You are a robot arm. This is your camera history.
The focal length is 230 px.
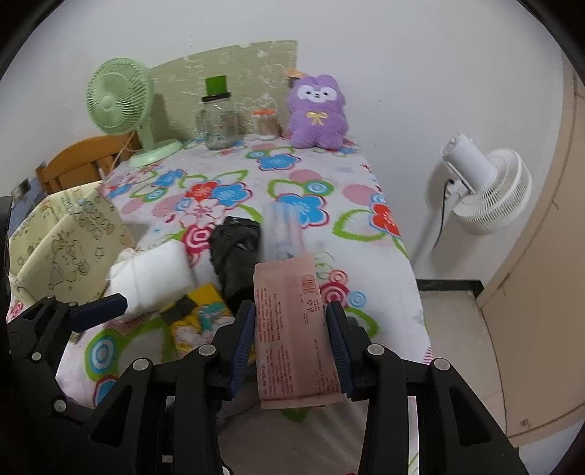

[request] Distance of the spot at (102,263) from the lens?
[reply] 18.4 cm
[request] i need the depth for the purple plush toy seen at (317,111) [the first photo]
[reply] 42.7 cm
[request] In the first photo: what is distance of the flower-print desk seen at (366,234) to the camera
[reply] 24.9 cm
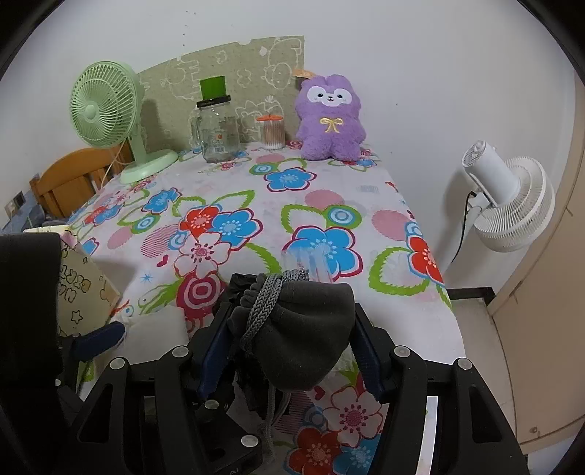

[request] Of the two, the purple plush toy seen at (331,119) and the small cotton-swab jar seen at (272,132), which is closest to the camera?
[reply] The purple plush toy
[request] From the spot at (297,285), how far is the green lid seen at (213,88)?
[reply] 43.9 cm
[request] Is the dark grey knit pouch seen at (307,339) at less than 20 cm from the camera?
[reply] Yes
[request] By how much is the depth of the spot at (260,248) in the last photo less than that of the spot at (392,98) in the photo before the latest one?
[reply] 23.8 cm
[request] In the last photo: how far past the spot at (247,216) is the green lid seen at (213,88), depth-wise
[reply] 6.1 cm
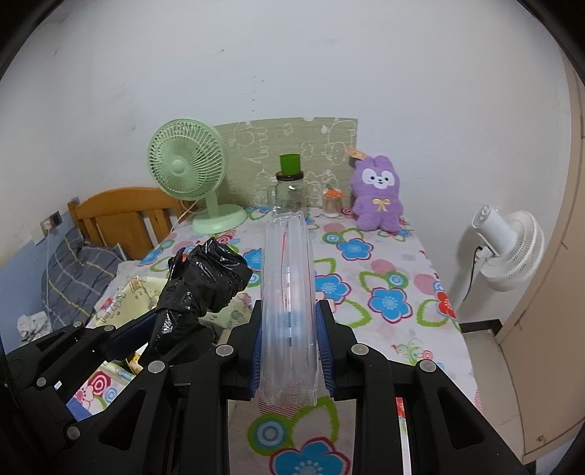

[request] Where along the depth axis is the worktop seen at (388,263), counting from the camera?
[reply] 44.7 cm
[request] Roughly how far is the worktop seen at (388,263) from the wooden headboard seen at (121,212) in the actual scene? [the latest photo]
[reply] 105.9 cm
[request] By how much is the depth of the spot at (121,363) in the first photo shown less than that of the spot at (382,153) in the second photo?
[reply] 39.1 cm
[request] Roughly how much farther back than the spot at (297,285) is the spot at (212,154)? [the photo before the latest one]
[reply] 31.8 cm
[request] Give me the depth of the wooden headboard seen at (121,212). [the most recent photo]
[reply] 80.3 cm
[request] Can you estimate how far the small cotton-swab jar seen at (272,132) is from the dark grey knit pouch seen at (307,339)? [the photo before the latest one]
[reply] 46.7 cm
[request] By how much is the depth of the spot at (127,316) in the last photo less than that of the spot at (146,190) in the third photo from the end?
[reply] 9.7 cm
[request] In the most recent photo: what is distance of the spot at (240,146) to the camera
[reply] 64.0 cm
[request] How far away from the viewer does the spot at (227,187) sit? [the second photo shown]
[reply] 34.5 cm
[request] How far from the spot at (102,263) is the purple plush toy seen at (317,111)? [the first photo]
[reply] 48.2 cm
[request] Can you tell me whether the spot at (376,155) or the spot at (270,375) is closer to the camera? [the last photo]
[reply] The spot at (270,375)
